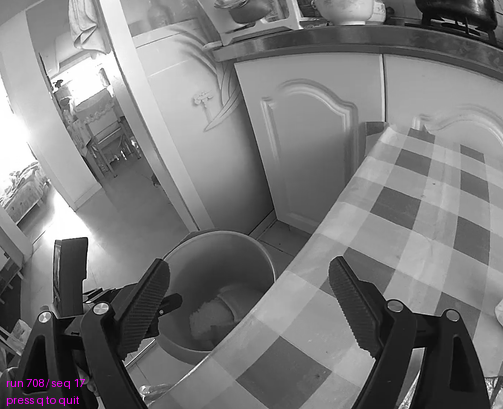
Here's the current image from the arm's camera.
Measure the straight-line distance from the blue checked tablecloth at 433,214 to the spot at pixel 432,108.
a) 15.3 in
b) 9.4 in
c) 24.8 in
b)
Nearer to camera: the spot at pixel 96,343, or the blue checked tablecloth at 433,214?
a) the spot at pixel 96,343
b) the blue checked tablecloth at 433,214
a)
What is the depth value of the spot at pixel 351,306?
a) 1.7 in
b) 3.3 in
b)
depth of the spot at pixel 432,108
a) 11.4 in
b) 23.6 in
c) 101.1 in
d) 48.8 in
a)
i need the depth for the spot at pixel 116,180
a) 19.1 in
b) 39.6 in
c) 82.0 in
c)
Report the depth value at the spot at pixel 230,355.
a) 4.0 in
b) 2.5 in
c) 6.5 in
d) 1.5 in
c)
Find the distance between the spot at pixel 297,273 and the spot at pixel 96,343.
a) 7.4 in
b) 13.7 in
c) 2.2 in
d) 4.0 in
a)
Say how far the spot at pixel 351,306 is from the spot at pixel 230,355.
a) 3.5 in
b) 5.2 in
b)
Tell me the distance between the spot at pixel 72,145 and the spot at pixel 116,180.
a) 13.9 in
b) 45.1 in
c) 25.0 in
c)
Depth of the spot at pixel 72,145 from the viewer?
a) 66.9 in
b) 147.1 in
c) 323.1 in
a)
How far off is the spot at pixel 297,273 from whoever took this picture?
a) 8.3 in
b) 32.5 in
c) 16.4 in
a)
